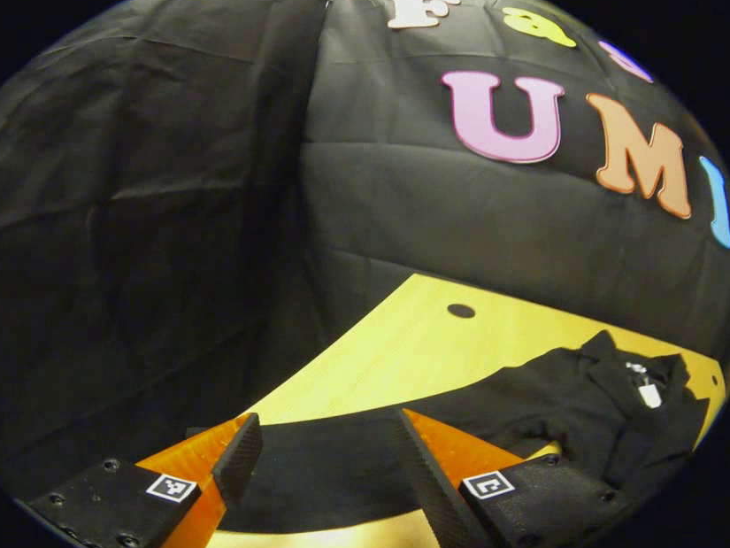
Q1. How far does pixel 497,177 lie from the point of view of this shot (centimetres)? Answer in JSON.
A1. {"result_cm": 55.4}

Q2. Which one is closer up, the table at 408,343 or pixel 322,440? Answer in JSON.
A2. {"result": "pixel 322,440"}

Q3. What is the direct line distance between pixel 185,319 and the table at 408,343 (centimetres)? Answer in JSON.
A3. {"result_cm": 38.4}

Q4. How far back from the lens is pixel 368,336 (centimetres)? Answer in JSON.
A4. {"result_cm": 34.5}

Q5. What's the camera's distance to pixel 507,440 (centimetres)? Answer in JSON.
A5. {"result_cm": 18.9}

